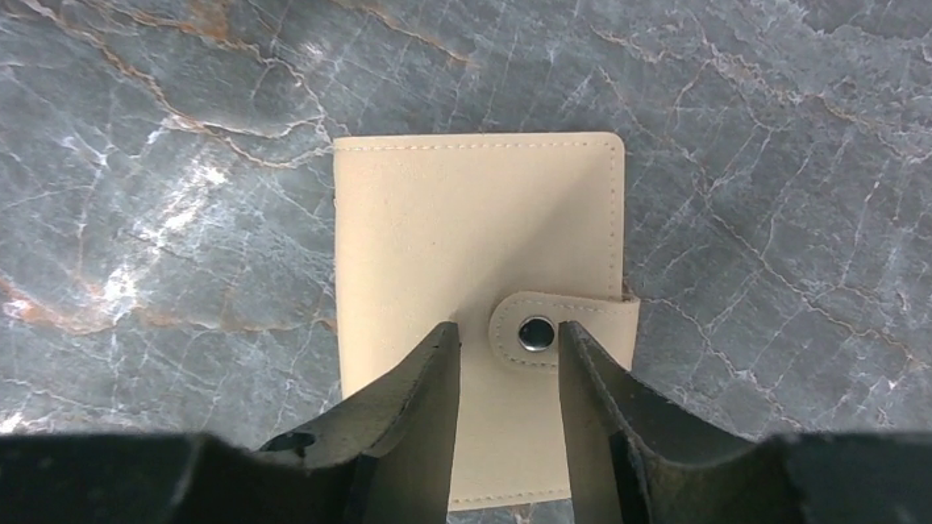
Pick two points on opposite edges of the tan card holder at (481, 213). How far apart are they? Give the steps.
Real size: about 10.6 cm
Edges: (483, 135), (492, 505)
Size in the image = sqrt((492 - 483)^2 + (505 - 135)^2) = 370 px
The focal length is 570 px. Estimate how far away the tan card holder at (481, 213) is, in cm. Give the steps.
Depth = focal length * real size / size in the image = 570 * 10.6 / 370 = 16.3 cm
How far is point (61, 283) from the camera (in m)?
0.15
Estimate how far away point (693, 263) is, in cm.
17.6
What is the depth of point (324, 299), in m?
0.16
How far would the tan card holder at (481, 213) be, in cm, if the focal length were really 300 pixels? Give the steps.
Depth = focal length * real size / size in the image = 300 * 10.6 / 370 = 8.6 cm
